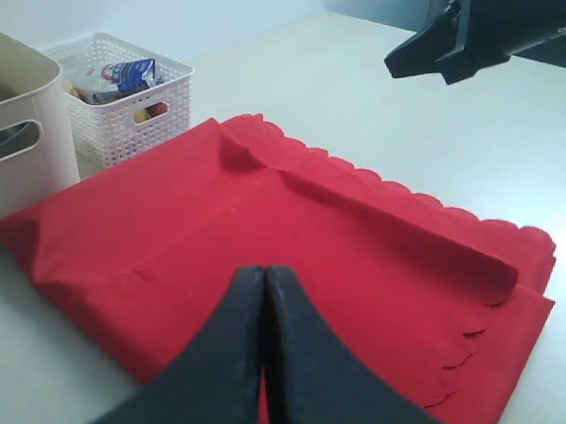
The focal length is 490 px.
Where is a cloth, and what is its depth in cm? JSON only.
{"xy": [276, 234], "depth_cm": 46.9}
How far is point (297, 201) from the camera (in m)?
0.509
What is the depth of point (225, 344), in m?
0.080
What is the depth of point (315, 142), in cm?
63.1
